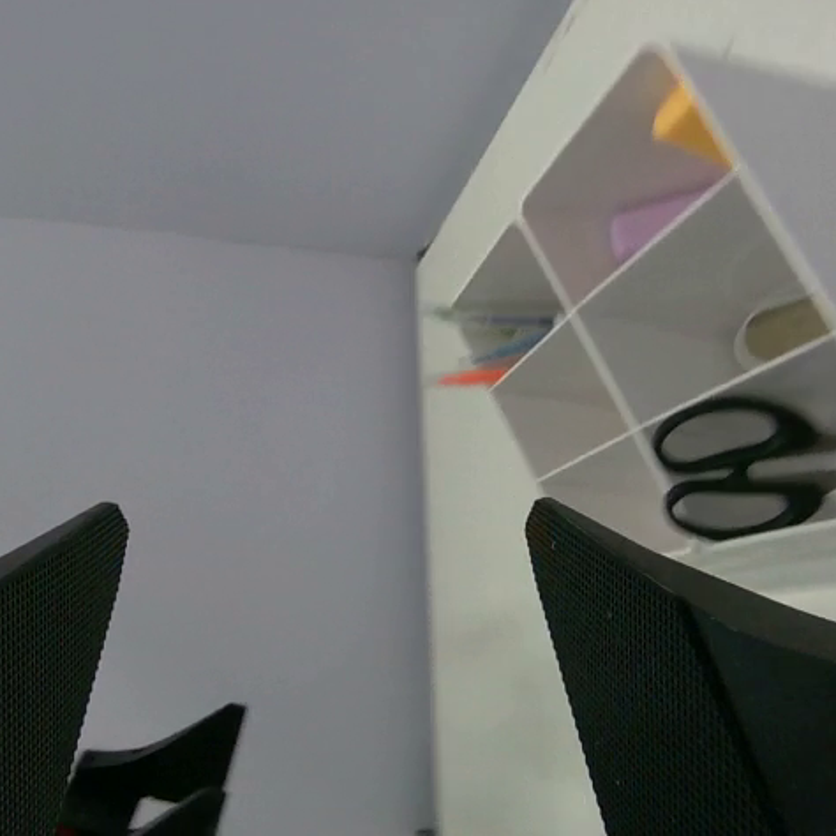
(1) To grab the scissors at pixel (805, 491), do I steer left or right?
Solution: right
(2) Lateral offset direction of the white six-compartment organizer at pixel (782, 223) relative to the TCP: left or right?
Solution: right
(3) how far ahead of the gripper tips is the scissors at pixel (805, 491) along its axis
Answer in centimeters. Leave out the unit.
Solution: 5.4
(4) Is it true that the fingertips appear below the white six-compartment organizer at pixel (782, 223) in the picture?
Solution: yes
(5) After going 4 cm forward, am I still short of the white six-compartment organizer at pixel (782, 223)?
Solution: yes
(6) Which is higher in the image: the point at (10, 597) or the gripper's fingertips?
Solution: the gripper's fingertips
